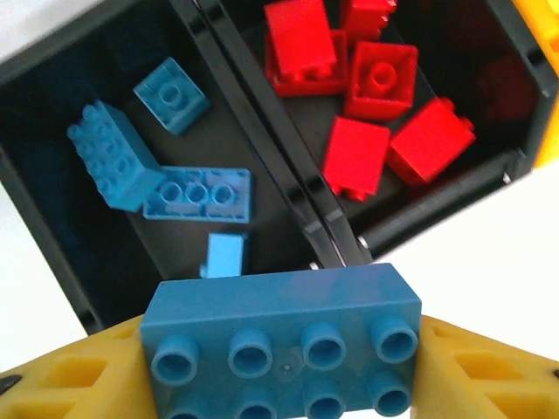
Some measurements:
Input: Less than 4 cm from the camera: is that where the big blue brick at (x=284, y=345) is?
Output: No.
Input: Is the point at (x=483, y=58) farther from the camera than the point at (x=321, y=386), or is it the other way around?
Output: The point at (x=483, y=58).
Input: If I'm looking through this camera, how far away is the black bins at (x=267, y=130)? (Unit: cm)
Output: 15.7 cm.
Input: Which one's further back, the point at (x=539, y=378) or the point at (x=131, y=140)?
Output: The point at (x=131, y=140).
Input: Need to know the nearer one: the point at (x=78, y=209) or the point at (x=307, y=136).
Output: The point at (x=78, y=209).
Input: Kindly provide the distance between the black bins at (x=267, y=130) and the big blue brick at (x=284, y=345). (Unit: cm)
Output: 10.4 cm.
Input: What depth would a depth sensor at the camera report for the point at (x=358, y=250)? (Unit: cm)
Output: 17.8 cm.
